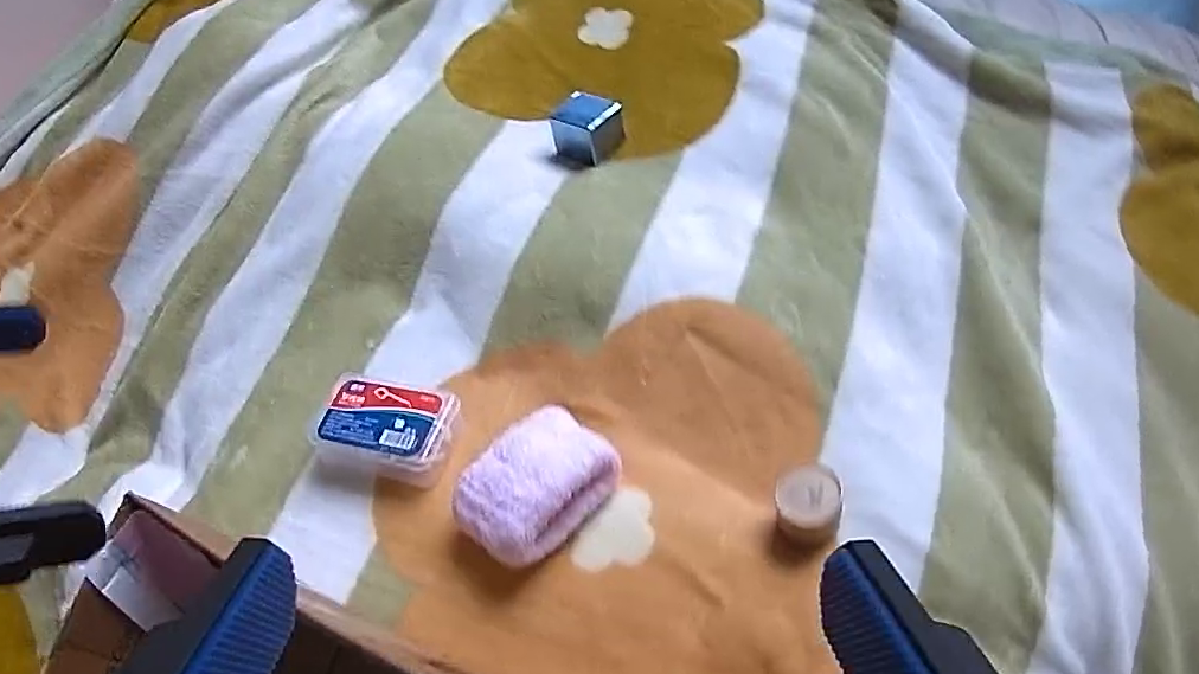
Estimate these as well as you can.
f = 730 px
Question: will need to grip the blue cube at 590,130, how wide is it
Answer: Just about 5.2 cm.

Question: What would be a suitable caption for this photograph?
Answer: Small objects scattered on a striped floral blanket

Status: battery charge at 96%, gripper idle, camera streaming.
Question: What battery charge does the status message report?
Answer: 96%

Question: The blue cube at 590,130 vs the object at 428,673, which is nearer the lens?
Answer: the object at 428,673

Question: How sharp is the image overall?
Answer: Somewhat soft and slightly blurred

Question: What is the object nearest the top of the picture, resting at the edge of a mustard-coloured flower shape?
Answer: It is a small, shiny, bluish-grey cube.

